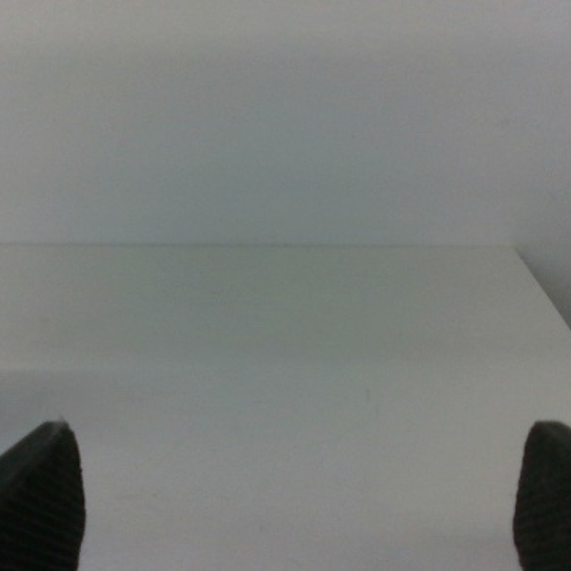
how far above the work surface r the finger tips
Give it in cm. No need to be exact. 17 centimeters.
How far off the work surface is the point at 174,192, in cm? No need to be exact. 5 centimeters.
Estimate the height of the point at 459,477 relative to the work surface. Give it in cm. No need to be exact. 0 centimeters.
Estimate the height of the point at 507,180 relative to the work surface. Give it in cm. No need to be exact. 6 centimeters.
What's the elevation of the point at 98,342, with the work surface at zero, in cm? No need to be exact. 0 centimeters.
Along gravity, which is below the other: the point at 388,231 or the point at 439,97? The point at 388,231.
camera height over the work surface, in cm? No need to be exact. 25 centimeters.
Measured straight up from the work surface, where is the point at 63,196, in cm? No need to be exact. 5 centimeters.
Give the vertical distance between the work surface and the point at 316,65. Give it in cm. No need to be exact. 16 centimeters.
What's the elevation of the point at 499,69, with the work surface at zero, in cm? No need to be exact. 16 centimeters.
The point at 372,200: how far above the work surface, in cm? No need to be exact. 5 centimeters.
